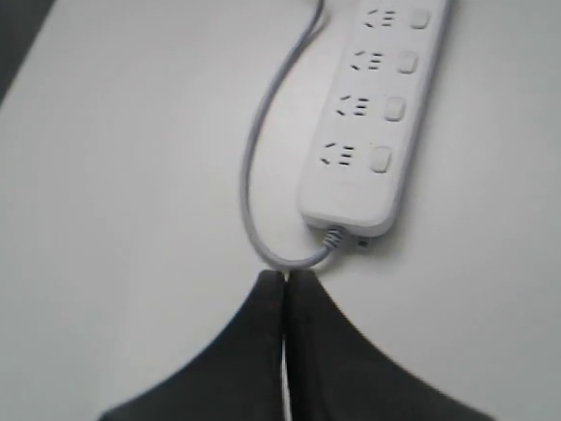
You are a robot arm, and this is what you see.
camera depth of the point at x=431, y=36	36.2 centimetres
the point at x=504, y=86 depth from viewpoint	36.0 centimetres
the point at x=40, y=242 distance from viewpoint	43.4 centimetres
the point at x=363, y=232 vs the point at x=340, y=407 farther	the point at x=363, y=232
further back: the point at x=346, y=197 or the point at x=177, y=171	the point at x=177, y=171
